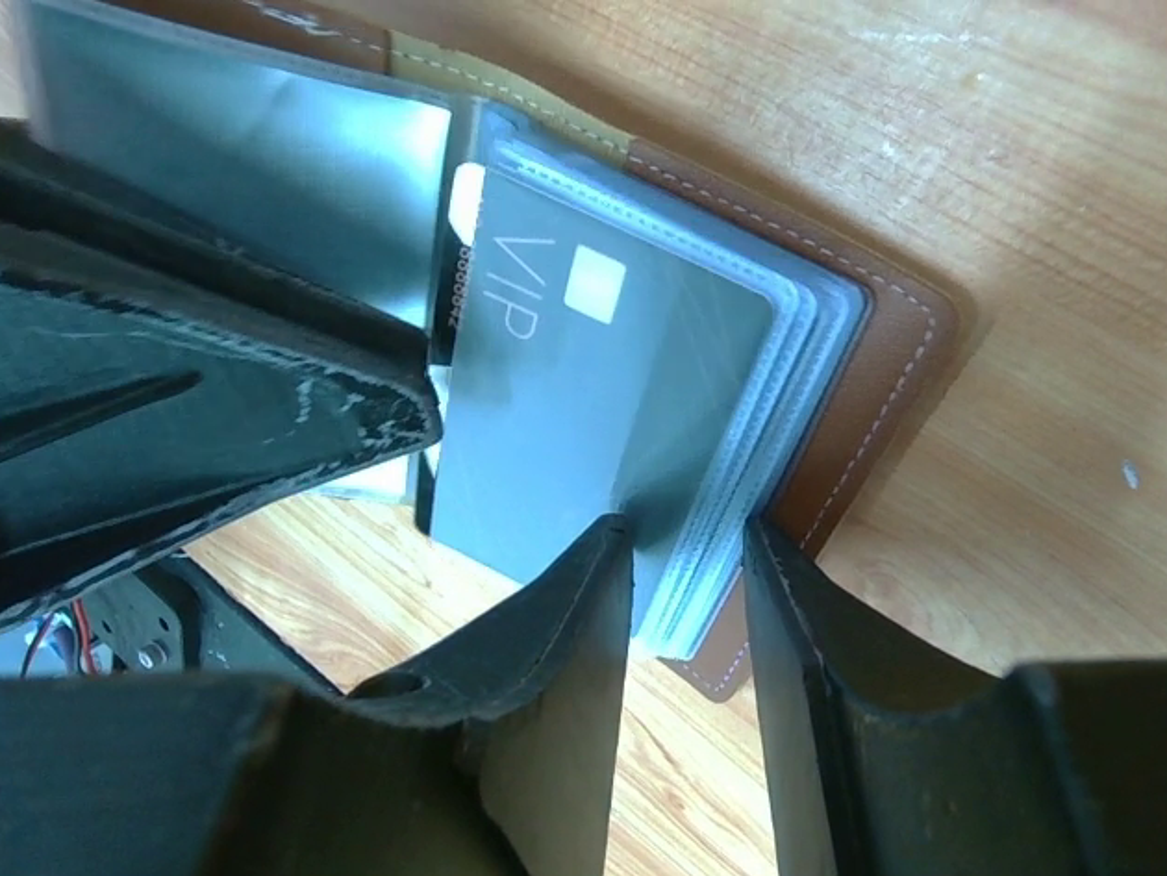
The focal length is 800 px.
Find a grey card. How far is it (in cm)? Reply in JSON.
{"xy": [610, 337], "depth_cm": 13.3}
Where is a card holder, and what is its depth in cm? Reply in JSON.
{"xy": [904, 343], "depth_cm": 12.3}
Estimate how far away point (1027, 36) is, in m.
0.10
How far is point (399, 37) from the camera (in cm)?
13.6
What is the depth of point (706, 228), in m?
0.12
